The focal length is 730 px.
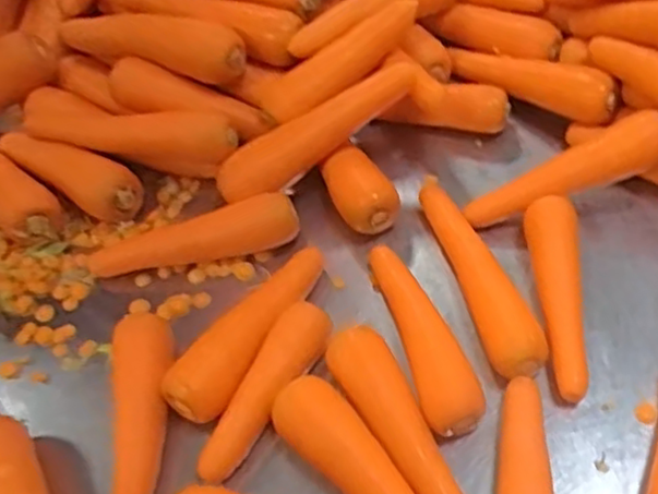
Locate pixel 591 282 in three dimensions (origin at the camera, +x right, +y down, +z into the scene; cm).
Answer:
(23.1, 3.1, 61.5)

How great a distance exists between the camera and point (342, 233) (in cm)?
68.8

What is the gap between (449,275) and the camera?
2.077 feet

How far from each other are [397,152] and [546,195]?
0.162 m

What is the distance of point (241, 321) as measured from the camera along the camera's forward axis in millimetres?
596

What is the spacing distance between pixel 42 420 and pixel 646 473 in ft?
1.585

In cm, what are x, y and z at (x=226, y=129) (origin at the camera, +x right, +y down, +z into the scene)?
(-8.6, -10.2, 70.5)

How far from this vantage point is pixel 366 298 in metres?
0.644

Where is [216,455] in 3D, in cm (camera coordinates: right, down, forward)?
(-8.1, 15.7, 55.2)

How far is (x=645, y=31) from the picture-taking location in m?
0.629

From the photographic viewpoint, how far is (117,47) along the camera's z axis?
2.480ft

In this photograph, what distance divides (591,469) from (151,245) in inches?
16.48

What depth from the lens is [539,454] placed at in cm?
49.9

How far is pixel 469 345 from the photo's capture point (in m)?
0.599

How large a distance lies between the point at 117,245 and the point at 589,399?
0.426m

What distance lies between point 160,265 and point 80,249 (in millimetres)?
82

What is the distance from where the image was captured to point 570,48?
0.724 metres
